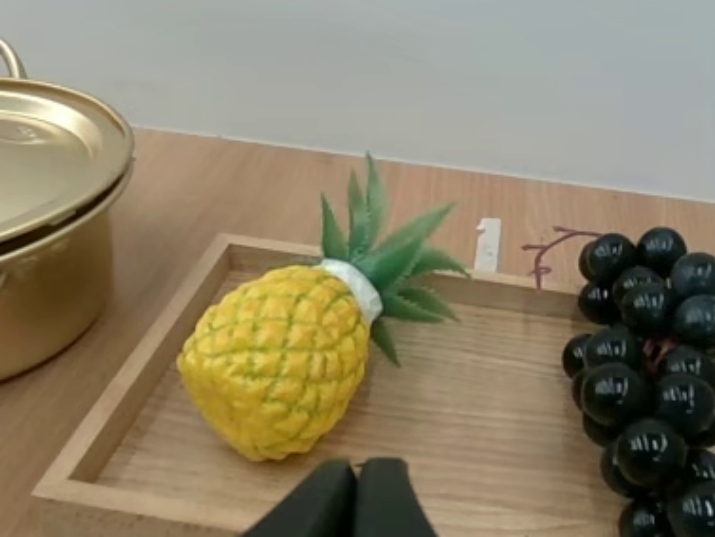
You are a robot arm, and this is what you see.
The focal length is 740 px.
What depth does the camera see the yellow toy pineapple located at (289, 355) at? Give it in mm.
238 mm

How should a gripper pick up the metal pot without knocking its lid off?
Keep the pot level and lift it slowly, since the lid looks like it's just resting on top.

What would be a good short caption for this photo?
Artificial fruit and a wooden tray

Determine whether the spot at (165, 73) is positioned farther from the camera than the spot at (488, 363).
yes

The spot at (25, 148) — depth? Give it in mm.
330 mm

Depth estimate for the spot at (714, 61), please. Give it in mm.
410 mm

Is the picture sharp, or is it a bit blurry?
Slightly soft, but clear enough

